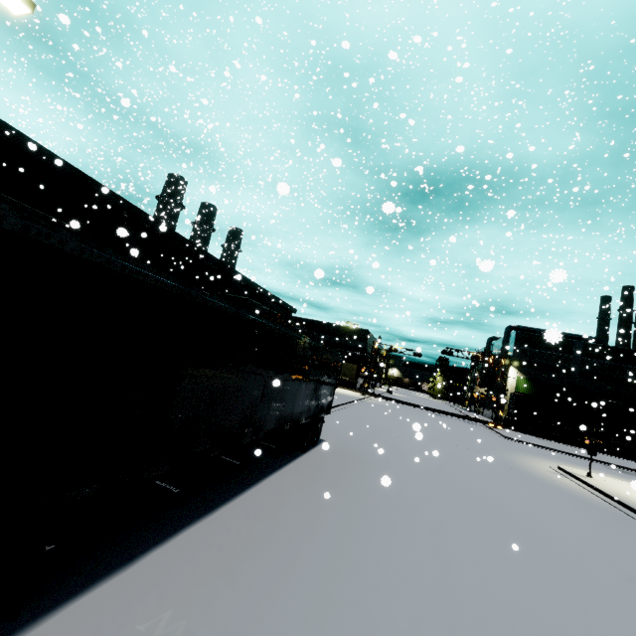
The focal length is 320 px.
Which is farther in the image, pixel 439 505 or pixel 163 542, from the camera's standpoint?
pixel 439 505

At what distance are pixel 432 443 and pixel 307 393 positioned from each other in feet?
42.3

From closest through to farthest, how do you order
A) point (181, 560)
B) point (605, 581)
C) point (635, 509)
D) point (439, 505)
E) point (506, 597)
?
point (181, 560) < point (506, 597) < point (605, 581) < point (439, 505) < point (635, 509)

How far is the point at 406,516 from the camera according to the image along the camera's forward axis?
26.9ft

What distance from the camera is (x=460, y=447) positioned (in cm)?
2080

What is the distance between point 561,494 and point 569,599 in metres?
10.6

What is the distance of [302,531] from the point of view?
250 inches

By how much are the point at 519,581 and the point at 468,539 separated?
1.44 meters

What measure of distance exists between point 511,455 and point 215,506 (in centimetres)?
2291

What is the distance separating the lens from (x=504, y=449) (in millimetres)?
24453

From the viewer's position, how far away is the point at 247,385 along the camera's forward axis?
22.6ft

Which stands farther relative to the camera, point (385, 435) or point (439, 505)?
point (385, 435)

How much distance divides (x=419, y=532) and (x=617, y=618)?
3.53 metres

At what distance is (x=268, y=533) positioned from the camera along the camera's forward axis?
6.02 m

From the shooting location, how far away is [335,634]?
13.3ft

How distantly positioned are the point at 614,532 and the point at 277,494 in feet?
38.4

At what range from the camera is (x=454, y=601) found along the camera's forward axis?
524 cm

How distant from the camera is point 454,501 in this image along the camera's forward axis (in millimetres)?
10156

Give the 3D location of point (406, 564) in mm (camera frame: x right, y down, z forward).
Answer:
(1673, 4644, 5980)

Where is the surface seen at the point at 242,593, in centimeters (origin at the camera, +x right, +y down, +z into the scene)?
(-103, 380, 439)

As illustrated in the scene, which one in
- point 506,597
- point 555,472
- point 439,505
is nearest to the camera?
point 506,597

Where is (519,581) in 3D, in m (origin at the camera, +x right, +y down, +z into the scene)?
(3.97, 5.21, 6.28)

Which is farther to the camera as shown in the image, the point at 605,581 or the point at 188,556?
the point at 605,581
